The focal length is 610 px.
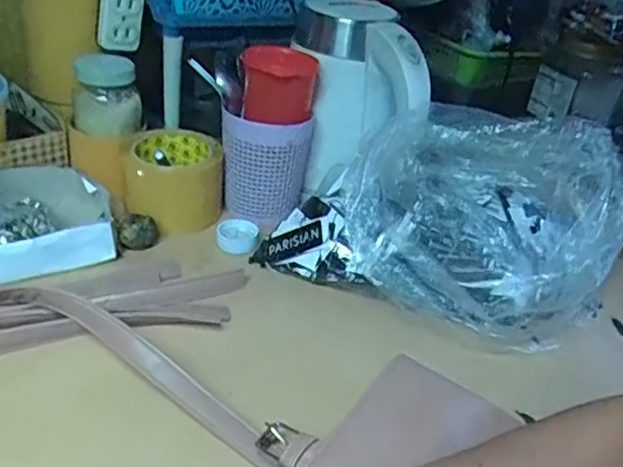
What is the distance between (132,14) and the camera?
664 mm

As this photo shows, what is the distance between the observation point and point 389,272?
52.4 cm

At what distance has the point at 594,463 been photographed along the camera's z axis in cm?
30.4

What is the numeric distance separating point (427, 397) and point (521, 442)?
101 millimetres

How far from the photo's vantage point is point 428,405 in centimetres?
40.7

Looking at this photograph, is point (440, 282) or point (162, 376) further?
point (440, 282)

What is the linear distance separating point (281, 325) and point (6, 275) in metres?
0.236

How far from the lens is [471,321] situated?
51.5 cm

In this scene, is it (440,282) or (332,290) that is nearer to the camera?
(440,282)

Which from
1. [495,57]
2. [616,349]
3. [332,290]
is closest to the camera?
[332,290]

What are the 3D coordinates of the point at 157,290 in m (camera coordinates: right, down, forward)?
(-0.132, 0.050, 0.531)

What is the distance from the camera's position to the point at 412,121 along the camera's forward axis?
0.566m

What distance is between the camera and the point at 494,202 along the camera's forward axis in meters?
0.637

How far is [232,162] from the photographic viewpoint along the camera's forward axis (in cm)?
64.2

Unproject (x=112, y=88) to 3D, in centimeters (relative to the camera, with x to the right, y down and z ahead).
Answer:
(-20.4, -14.9, 63.5)

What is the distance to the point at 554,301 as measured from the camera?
534mm

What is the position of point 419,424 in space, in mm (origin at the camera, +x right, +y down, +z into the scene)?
(71, 125, 396)

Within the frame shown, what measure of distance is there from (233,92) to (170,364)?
31.7cm

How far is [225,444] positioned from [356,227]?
0.211 meters

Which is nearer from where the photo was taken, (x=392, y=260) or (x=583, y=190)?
(x=392, y=260)

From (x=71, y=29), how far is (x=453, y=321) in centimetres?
49.7

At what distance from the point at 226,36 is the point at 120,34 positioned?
0.114 meters

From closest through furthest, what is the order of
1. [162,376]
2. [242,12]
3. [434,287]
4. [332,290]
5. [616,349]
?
[162,376]
[434,287]
[332,290]
[616,349]
[242,12]
